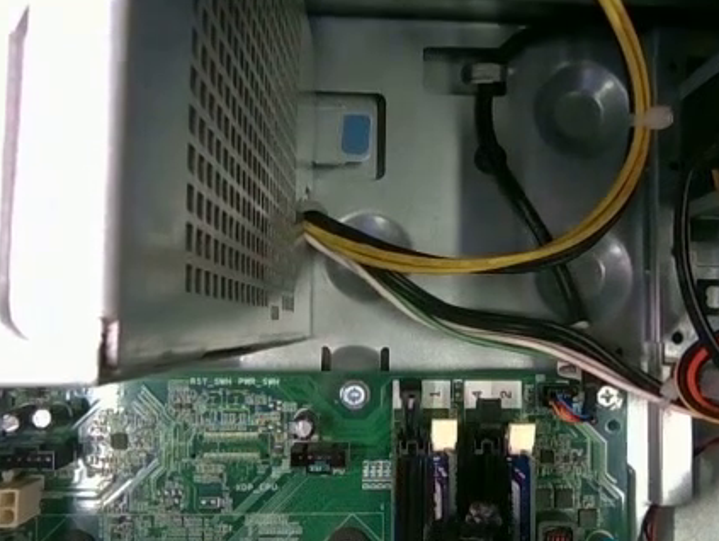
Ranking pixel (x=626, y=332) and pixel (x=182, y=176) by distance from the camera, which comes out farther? pixel (x=626, y=332)
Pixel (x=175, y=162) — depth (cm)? about 6.8 centimetres
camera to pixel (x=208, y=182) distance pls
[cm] about 8.1 centimetres
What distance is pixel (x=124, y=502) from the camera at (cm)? about 19.1 centimetres
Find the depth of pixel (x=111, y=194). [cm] about 5.2 centimetres
